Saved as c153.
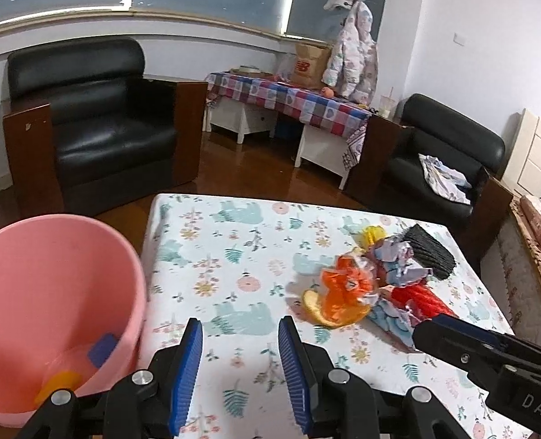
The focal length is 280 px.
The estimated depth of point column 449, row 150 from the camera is 157.2 cm.
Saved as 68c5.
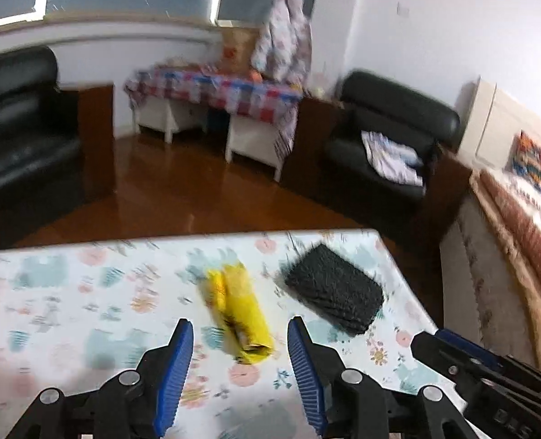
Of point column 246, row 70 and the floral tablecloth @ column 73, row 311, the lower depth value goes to the floral tablecloth @ column 73, row 311.
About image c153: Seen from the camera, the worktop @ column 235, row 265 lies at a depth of 29.4 cm.
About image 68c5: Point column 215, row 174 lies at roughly 158.1 cm from the camera.
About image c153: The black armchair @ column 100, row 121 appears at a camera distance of 108.9 cm.
